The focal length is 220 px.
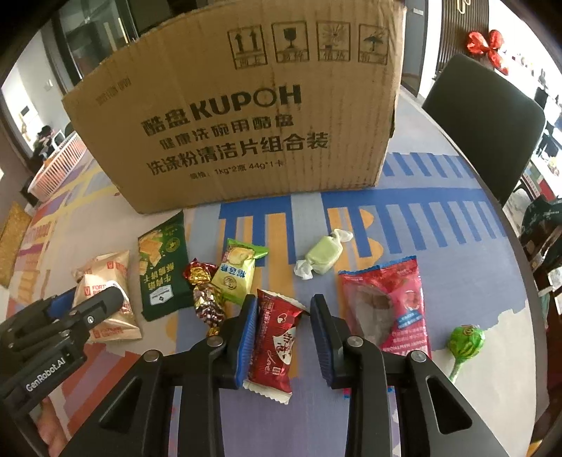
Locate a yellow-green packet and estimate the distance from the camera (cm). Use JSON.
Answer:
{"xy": [237, 276], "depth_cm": 13.4}

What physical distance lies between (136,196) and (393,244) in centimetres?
21.8

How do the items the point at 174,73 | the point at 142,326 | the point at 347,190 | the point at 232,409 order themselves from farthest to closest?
the point at 347,190
the point at 142,326
the point at 232,409
the point at 174,73

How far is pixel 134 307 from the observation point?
0.140 metres

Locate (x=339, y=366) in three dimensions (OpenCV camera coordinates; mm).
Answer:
(20, 44, 66)

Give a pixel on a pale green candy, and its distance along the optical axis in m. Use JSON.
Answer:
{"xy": [323, 260], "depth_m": 0.134}

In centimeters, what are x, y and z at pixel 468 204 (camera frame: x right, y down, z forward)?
(18.1, -3.8, 15.3)

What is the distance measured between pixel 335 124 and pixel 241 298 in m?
0.123

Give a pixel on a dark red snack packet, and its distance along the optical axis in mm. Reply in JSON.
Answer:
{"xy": [276, 343], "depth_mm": 103}

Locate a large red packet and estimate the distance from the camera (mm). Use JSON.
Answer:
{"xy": [390, 302], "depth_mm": 109}

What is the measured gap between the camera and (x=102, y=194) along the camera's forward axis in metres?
0.231

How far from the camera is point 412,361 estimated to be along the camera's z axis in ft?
0.199

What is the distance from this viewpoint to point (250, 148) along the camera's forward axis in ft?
0.431

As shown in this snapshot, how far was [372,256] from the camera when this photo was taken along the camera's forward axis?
0.468 feet

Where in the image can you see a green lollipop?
(467, 343)

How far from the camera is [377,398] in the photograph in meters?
0.047

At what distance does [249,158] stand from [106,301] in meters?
0.143

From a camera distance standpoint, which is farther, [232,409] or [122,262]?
[122,262]

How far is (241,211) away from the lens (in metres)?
0.175

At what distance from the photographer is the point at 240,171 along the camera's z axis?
0.149m

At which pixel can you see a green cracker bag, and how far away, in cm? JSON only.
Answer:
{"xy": [163, 271], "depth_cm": 14.1}

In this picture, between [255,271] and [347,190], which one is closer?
[255,271]

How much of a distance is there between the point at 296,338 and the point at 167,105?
6.29 inches
